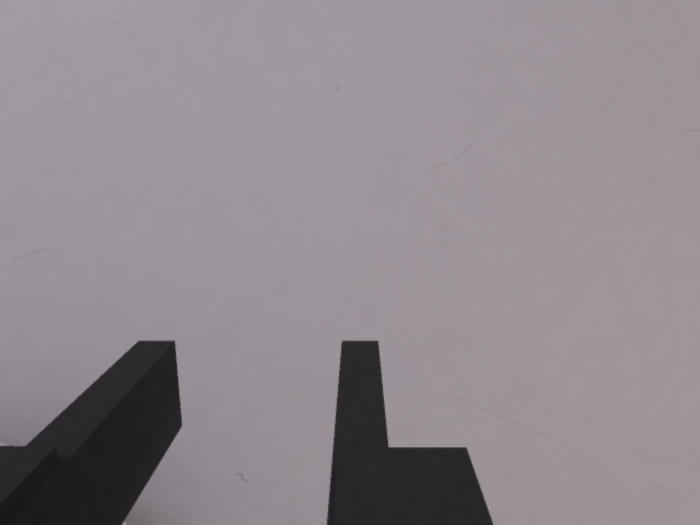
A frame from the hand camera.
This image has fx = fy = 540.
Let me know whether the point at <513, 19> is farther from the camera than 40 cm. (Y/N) N.
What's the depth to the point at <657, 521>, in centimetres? 28.9 cm.
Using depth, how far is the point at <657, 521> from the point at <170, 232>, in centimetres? 29.4 cm.
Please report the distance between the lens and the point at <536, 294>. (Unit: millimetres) 273 mm.
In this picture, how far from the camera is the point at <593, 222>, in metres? 0.278 m.
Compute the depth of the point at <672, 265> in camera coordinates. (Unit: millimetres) 288 mm.
